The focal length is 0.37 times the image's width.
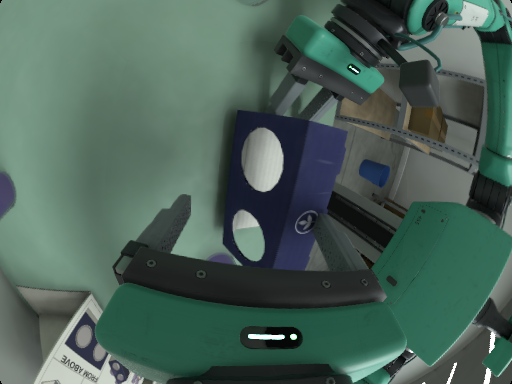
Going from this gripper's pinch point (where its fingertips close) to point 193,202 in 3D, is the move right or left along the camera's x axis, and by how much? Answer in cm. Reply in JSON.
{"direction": "left", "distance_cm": 7.9}

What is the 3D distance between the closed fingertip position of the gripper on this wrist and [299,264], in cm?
7.7

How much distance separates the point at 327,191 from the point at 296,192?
3.3 cm

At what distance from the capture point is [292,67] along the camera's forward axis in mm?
132

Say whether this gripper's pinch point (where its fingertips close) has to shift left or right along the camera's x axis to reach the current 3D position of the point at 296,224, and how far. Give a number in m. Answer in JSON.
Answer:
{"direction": "right", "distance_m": 0.036}

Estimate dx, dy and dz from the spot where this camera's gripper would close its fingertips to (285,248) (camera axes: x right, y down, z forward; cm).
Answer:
(2.8, 3.2, 0.5)

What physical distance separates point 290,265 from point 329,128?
134 mm

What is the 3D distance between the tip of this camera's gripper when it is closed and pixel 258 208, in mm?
16

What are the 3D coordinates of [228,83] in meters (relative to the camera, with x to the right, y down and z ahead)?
(-0.031, -0.124, 0.194)

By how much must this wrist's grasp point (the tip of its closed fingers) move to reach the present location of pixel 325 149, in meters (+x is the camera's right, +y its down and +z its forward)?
(0.055, -0.052, -0.025)

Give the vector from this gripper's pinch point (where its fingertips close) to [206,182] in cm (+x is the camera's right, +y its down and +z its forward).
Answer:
(-6.1, -3.2, 7.1)

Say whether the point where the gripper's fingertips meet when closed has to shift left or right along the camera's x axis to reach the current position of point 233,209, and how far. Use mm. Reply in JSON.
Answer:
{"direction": "left", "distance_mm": 24}

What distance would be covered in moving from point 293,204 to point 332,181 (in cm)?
4.1

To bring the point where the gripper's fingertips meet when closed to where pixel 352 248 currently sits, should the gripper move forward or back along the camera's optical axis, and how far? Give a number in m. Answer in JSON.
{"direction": "back", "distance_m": 0.046}

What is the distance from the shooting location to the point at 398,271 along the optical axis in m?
0.318

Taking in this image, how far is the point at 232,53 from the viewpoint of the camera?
0.587 feet

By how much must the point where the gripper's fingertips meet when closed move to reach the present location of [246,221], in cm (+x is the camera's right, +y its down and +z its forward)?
(-1.3, 2.5, 12.3)

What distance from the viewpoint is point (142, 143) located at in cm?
17.8

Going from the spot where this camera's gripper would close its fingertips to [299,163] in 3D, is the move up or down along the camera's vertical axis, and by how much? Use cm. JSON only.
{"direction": "up", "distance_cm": 4.0}

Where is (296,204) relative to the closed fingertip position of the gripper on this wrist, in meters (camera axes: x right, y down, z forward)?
(0.033, -0.010, -0.013)
